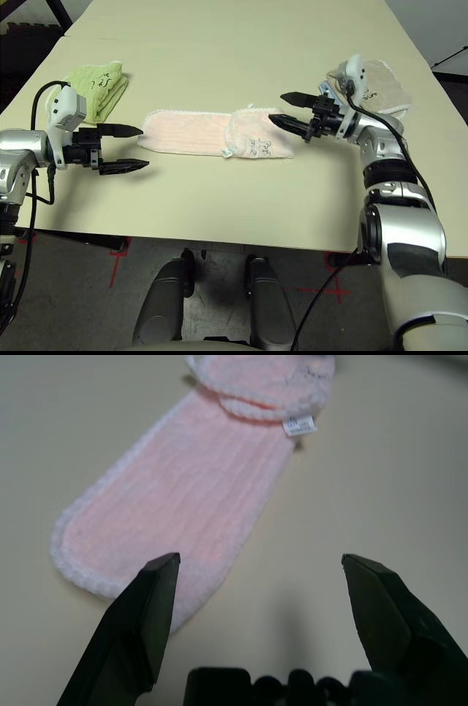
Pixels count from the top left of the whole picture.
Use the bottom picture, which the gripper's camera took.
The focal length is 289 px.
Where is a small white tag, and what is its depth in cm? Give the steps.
Pixel: (300, 426)
Edge pixels: (284, 428), (315, 422)
Span in pixels = √((315 − 284)² + (428 − 422)²) = 32 px
True span ≈ 2.9 cm
Depth = focal length × true span / span in pixels = 289 × 2.9 / 32 = 26.2 cm
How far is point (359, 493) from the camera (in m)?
0.23
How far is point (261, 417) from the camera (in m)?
0.26
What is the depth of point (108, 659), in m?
0.07
